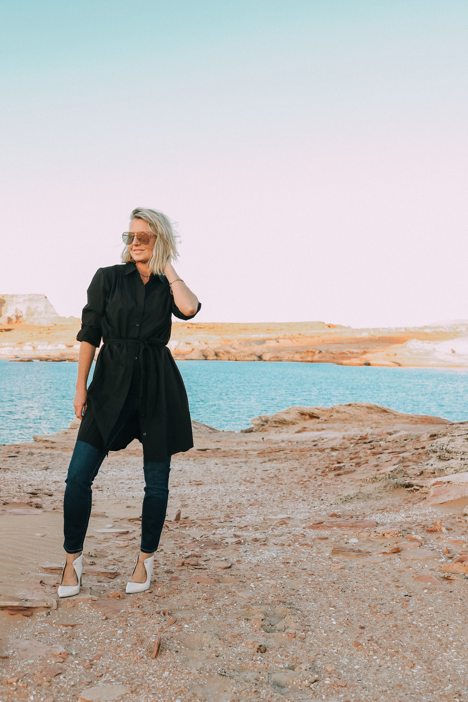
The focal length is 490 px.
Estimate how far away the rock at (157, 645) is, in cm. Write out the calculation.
Opposite edges: (159, 635), (154, 658)
Actual size ≈ 10.2 cm
Size in the image = √((159 − 154)² + (658 − 635)²) = 24 px
Depth = focal length × actual size / size in the image = 490 × 10.2 / 24 = 208.2 cm
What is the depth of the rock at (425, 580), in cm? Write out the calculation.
Opposite edges: (413, 577), (439, 581)
Actual size ≈ 16.2 cm
Size in the image = √((439 − 413)² + (581 − 577)²) = 26 px
Depth = focal length × actual size / size in the image = 490 × 16.2 / 26 = 305.3 cm
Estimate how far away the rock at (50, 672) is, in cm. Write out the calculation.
Opposite edges: (41, 670), (61, 673)
Actual size ≈ 7.9 cm
Size in the image = √((61 − 41)² + (673 − 670)²) = 20 px
Depth = focal length × actual size / size in the image = 490 × 7.9 / 20 = 193.6 cm
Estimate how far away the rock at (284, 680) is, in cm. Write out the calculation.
Opposite edges: (268, 681), (296, 678)
Actual size ≈ 11.8 cm
Size in the image = √((296 − 268)² + (681 − 678)²) = 28 px
Depth = focal length × actual size / size in the image = 490 × 11.8 / 28 = 206.5 cm
